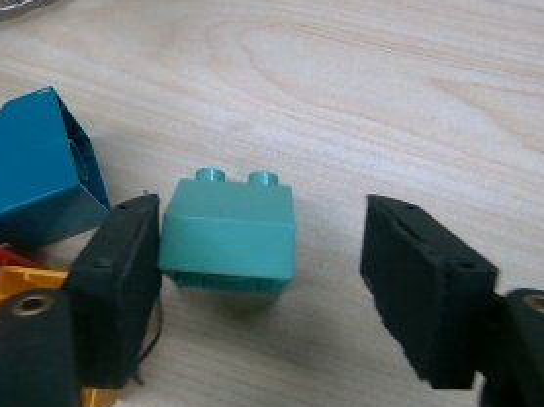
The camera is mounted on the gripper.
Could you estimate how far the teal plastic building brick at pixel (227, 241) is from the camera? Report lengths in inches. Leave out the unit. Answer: 3.5
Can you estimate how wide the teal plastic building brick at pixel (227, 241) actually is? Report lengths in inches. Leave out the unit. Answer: 1.1
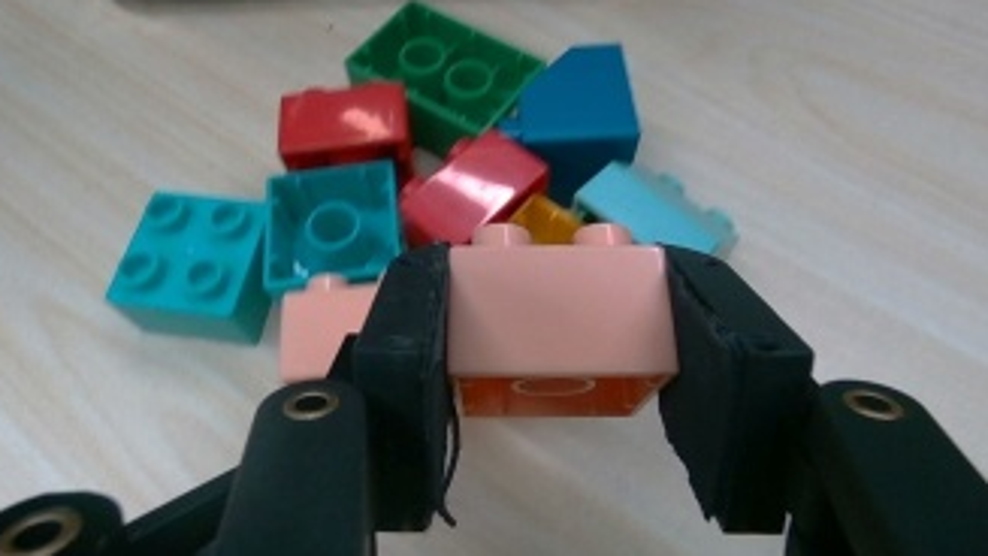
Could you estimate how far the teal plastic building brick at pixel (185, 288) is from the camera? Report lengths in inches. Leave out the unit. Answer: 5.9
